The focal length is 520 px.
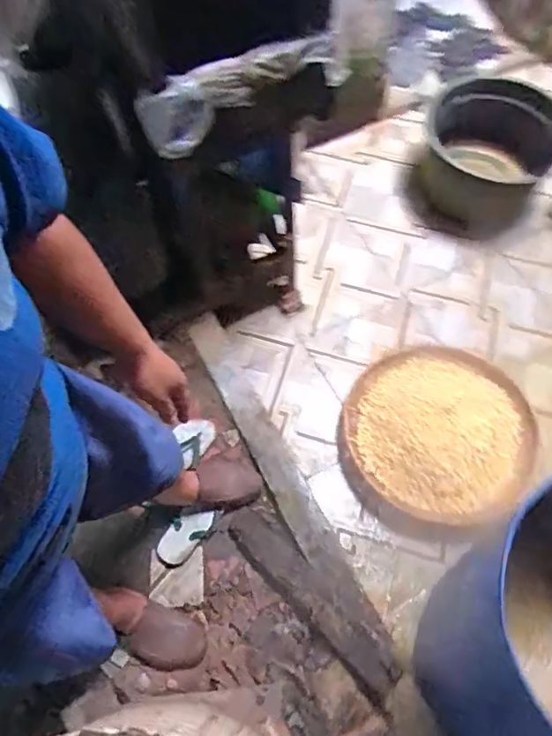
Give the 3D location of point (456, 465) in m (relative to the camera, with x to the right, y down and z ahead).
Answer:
(0.499, 0.270, 1.450)

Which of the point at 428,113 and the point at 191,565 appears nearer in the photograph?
the point at 191,565

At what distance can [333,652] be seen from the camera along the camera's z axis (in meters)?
1.152

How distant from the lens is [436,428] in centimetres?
147.3

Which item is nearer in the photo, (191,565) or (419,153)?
(191,565)

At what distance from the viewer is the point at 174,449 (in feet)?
3.124

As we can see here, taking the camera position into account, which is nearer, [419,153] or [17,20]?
[17,20]

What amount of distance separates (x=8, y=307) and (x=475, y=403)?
1404 mm

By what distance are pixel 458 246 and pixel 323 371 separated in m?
0.691

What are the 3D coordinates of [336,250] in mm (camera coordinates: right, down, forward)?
(217, -422, 1879)

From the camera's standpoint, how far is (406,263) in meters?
1.829

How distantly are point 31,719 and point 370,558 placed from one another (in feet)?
2.864

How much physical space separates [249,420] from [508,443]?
2.499 ft

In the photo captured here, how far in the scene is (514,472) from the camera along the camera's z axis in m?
1.558

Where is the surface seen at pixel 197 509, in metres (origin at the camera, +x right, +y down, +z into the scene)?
(-0.200, 0.362, 1.342)

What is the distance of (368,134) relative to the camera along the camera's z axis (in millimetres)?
2087

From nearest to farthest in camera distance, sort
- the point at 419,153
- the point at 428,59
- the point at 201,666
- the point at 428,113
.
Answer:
1. the point at 201,666
2. the point at 419,153
3. the point at 428,113
4. the point at 428,59

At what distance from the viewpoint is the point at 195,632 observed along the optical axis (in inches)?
47.57

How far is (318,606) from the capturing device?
1177mm

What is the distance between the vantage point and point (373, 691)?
1106mm

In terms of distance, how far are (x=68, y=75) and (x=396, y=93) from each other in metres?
1.548

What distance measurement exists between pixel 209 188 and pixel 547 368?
118.2 cm

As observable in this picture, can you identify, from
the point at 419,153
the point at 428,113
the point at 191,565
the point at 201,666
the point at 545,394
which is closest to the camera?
the point at 201,666
